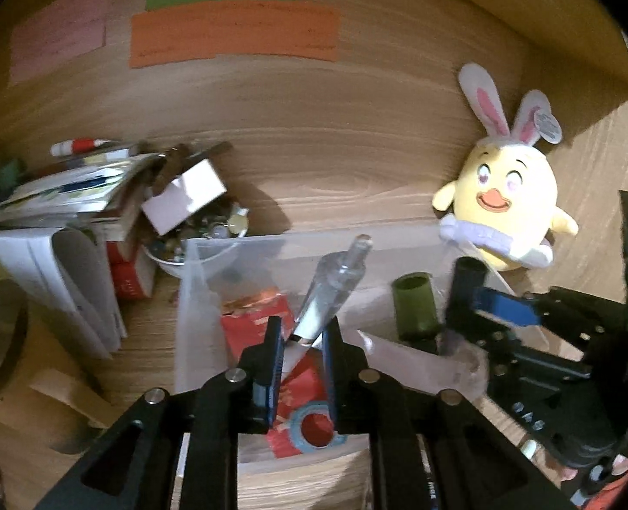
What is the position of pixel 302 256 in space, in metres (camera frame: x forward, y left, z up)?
(0.223, 0.009, -0.001)

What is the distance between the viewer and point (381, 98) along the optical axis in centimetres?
26.3

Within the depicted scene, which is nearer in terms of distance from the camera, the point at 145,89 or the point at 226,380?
the point at 226,380

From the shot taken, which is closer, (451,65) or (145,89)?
(145,89)

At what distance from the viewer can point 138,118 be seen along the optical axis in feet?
0.66

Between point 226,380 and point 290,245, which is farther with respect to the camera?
point 290,245

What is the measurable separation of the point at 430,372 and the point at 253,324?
0.471 ft

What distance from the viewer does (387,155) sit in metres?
0.32

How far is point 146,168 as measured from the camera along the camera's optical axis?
209 millimetres

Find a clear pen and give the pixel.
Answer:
(328, 294)

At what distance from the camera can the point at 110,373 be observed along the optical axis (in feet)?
0.54

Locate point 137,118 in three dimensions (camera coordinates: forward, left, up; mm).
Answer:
(201, 177, 140)

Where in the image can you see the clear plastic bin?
(202, 255)

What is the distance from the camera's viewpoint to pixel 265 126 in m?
0.25

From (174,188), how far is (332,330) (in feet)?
0.57

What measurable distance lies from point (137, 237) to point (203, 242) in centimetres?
8.1

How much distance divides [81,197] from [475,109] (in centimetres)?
43.7

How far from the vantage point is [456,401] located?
6.2 centimetres

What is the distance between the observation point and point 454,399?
63 mm

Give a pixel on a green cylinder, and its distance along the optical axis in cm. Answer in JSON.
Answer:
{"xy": [415, 307], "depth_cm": 20.7}
